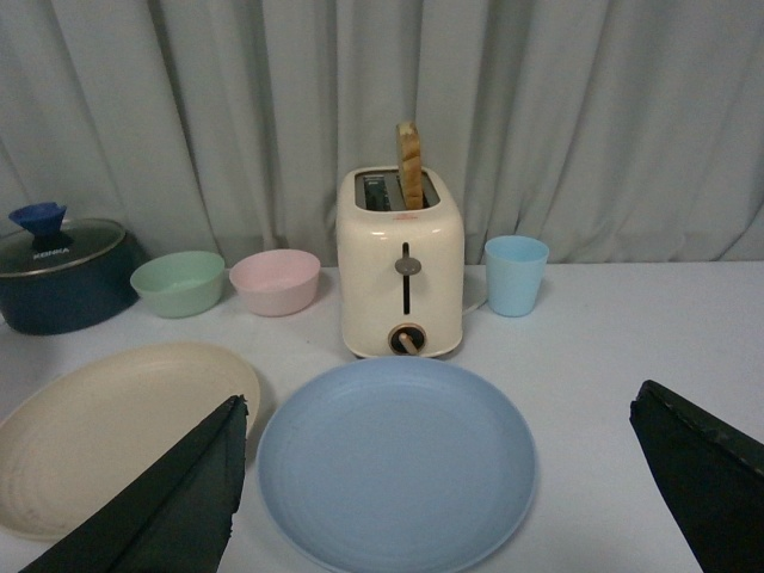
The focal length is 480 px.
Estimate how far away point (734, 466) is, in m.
0.074
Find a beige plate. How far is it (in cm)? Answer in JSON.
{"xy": [93, 429], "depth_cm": 44.2}
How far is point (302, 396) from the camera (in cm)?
44.7
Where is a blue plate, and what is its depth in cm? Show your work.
Position in the image: (396, 462)
Edges: (256, 464), (535, 464)
Span in pixels = 535 − 256 = 279 px
Real span ≈ 22.3 cm
Depth = focal length × real span ÷ span in pixels = 480 × 22.3 ÷ 279 = 38.4 cm
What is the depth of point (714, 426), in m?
0.081
